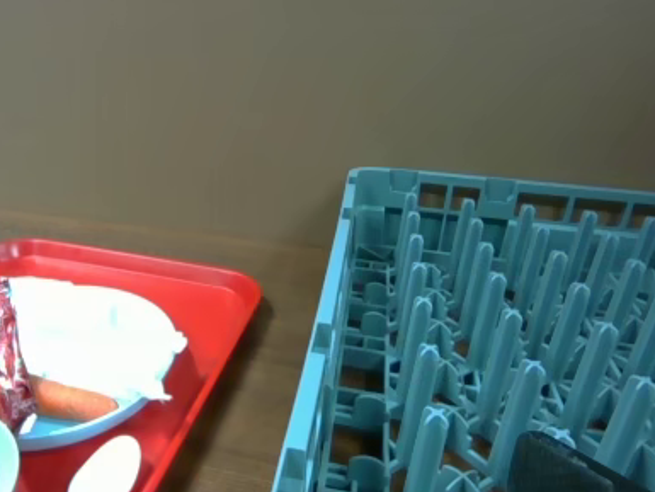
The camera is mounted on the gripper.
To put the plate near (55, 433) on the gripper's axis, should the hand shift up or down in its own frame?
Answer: For pointing at the plate near (55, 433), the required vertical shift in the gripper's own frame is down.
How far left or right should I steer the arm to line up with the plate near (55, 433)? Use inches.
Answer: Roughly 4.6 inches to the left.
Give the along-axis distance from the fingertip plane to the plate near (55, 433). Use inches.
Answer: 7.2 inches forward.
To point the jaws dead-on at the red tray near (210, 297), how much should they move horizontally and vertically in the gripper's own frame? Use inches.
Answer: You'd move 1.5 inches to the left and 7.2 inches down.
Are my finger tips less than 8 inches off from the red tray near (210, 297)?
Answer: No.
